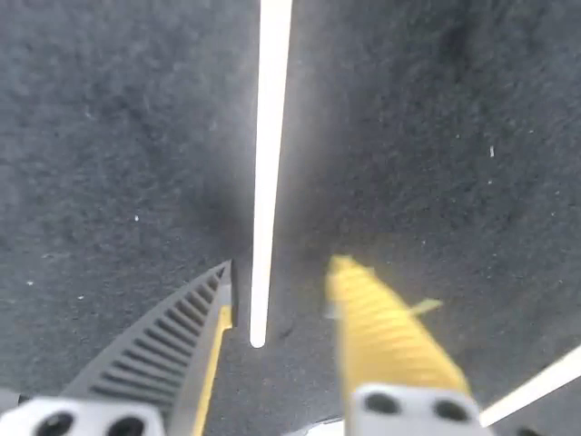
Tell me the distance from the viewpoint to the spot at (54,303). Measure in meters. It's roughly 0.140 m from the lens.
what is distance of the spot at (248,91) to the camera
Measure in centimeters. Approximately 9.8 cm.
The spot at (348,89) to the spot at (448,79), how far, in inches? It comes to 1.0 in.
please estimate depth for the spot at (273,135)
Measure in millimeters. The camera is 106 mm from the spot at (273,135).
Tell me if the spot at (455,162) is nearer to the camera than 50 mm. no
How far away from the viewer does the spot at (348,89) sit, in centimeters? 10.0 cm.
